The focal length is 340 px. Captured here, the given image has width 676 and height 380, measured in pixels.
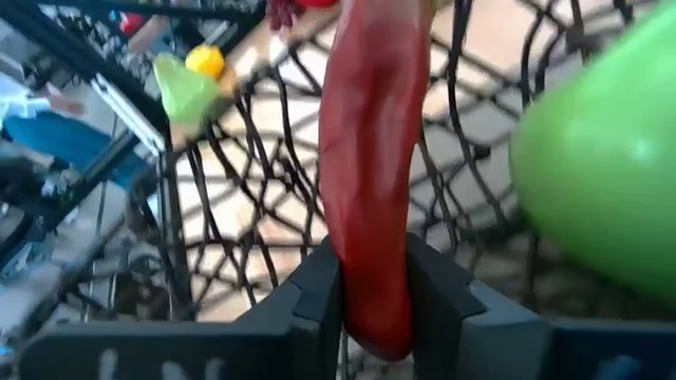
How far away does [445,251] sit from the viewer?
168mm

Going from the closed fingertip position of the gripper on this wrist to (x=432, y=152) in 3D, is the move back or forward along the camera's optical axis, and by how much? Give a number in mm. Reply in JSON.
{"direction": "forward", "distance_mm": 99}

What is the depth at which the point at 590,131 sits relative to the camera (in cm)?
8.4

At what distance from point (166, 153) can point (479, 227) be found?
449mm

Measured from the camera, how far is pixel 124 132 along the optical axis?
57.5 centimetres

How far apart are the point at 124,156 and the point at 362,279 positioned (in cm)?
62.2

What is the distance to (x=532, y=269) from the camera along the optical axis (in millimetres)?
141

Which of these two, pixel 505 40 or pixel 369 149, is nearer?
pixel 369 149

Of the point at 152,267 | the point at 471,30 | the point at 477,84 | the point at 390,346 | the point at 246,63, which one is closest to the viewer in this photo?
the point at 390,346

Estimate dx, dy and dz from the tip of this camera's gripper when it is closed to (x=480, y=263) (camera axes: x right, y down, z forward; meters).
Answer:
(0.055, 0.016, 0.045)

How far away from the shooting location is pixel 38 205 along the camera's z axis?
54.9cm

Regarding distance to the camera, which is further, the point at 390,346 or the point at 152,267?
the point at 152,267

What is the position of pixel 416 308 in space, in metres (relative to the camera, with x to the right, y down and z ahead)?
(0.020, 0.030, 0.083)

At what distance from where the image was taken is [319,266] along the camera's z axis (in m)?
0.08

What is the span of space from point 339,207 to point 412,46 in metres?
0.05

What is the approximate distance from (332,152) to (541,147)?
6.0cm

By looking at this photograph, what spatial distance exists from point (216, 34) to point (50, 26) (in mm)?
220

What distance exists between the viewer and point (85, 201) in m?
0.59

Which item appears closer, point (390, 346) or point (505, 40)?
point (390, 346)

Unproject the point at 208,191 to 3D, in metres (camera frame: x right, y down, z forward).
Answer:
(-0.130, 0.004, 0.347)

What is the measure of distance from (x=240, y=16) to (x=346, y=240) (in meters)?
0.58

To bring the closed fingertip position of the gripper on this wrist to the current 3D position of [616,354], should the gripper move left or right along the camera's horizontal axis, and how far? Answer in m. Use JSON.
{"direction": "right", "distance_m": 0.018}

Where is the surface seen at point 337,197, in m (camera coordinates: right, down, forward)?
(0.000, 0.003, 0.092)

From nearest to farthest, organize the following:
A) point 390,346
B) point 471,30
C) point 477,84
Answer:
point 390,346, point 477,84, point 471,30

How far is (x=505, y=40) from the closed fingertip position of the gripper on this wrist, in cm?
18.8

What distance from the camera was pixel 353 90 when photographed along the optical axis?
0.297 feet

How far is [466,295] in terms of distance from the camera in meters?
0.06
